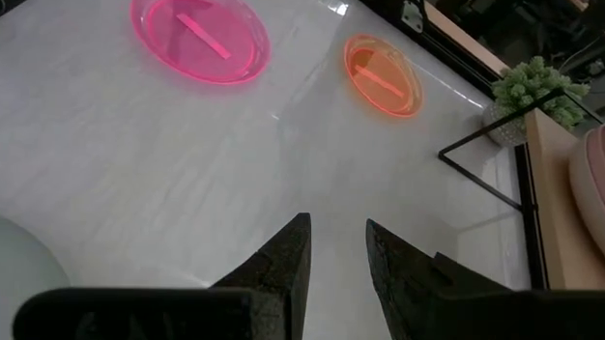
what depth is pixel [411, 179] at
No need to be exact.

Depth: 43 centimeters.

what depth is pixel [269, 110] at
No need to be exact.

Depth: 37 centimeters.

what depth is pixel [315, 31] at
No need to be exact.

Depth: 46 centimeters.

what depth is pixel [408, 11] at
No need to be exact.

Depth: 57 centimeters.

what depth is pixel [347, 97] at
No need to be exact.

Depth: 44 centimeters.

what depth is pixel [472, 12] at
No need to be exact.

Depth: 240 centimeters.

